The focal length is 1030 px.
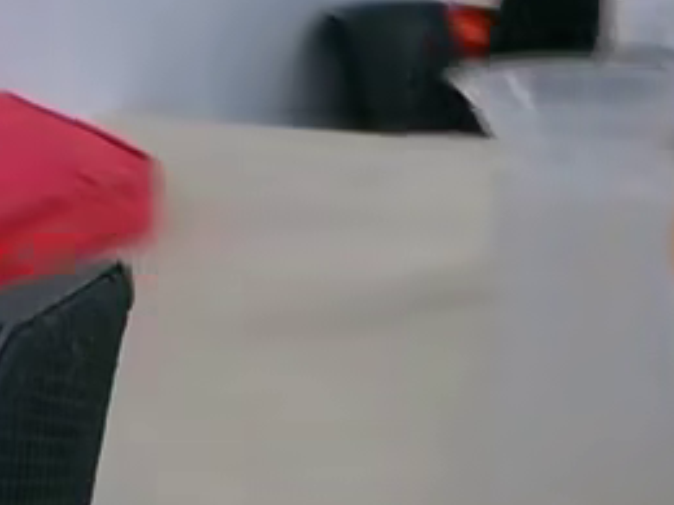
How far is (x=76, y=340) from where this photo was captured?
87mm

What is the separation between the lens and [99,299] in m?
0.094

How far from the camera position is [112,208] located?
62.7cm

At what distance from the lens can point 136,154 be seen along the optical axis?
0.677 meters

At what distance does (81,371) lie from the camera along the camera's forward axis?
8.9cm
